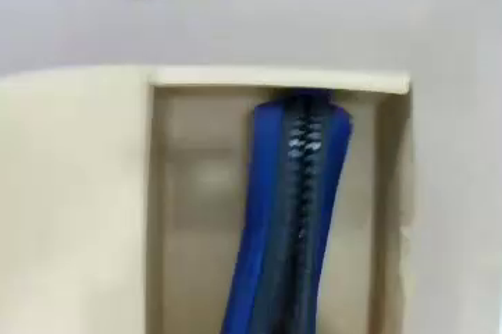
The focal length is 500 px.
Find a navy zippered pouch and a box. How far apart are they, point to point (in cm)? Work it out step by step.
Navy zippered pouch: pixel (291, 245), depth ≈ 32.2 cm
Box: pixel (20, 231), depth ≈ 32.9 cm
Offset in the image plane ≈ 18.8 cm
Depth offset = 32.9 - 32.2 = 0.7 cm
Straight-line distance = √(offset in the image plane² + depth offset²) = √(18.8² + 0.7²) = 18.8 cm
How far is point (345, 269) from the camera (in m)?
0.423
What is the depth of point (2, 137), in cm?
32.9
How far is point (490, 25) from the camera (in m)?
0.417
